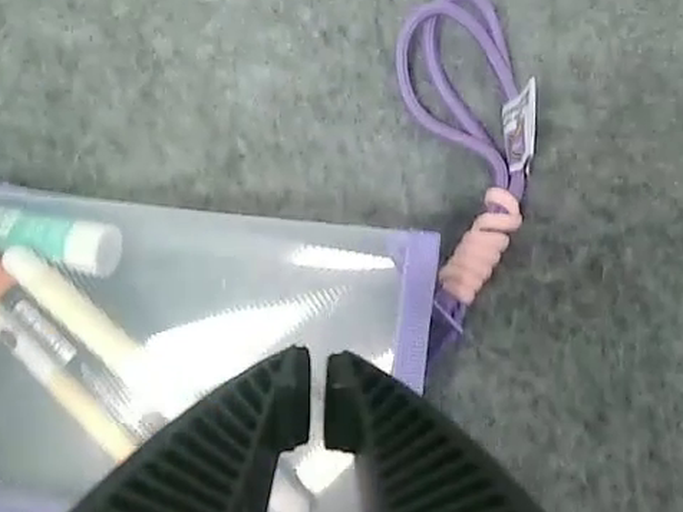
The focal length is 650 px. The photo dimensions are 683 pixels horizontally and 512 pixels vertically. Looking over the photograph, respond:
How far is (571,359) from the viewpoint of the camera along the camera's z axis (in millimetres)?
231

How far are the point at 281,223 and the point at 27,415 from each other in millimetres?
118

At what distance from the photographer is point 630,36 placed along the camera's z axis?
25.5cm

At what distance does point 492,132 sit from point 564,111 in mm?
29

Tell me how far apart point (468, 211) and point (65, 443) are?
173 millimetres

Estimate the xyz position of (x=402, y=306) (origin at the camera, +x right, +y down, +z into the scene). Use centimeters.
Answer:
(2.1, 1.7, 22.0)

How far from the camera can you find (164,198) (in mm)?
258

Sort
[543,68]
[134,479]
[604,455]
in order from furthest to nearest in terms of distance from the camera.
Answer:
[543,68] > [604,455] > [134,479]

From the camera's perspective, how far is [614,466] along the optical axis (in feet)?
0.727

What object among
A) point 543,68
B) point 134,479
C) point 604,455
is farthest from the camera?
point 543,68

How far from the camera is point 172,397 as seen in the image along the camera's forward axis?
0.237 metres

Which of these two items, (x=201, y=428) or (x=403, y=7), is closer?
(x=201, y=428)

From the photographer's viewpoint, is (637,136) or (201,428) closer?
(201,428)

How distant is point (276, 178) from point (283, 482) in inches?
4.49

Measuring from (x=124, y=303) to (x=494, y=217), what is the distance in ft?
0.468

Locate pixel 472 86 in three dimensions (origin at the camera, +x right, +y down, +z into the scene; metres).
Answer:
(0.052, -0.067, 0.257)

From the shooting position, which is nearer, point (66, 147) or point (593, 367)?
point (593, 367)

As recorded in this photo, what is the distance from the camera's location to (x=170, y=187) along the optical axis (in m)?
0.259

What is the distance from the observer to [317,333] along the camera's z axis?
0.787ft

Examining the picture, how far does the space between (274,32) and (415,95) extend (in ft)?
0.211

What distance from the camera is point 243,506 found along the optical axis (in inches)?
3.64

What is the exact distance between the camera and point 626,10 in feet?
0.844

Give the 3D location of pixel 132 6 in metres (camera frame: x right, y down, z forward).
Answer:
(-0.088, -0.105, 0.278)
